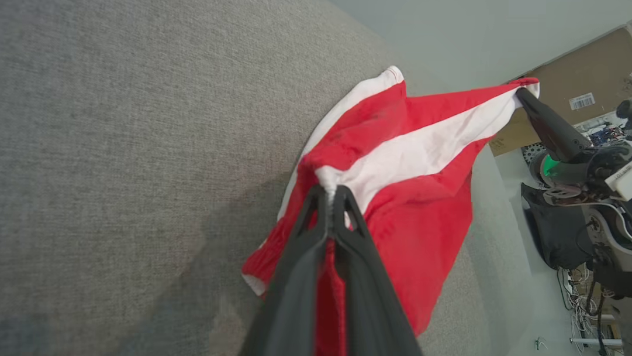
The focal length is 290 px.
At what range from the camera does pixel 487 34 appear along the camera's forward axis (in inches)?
30.90

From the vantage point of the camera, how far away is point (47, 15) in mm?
120

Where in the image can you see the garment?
[415,170]

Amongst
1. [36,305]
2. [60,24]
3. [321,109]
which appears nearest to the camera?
[36,305]

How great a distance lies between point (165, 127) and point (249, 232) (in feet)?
0.224

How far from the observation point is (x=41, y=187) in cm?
10.3

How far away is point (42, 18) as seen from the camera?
0.118 m

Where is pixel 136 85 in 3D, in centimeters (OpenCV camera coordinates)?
(-8.7, -4.5, 13.7)

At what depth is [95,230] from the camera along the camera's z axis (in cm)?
11.1

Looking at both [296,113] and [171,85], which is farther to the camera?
[296,113]

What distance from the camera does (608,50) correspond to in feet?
2.734

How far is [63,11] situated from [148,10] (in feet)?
0.134

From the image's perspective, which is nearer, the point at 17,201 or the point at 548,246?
the point at 17,201

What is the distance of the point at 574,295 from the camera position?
1.855 meters

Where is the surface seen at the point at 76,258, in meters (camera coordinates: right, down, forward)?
(-0.090, 0.030, 0.105)

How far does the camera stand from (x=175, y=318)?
121mm

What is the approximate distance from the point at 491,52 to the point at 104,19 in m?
1.028

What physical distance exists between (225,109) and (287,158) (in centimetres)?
4.8
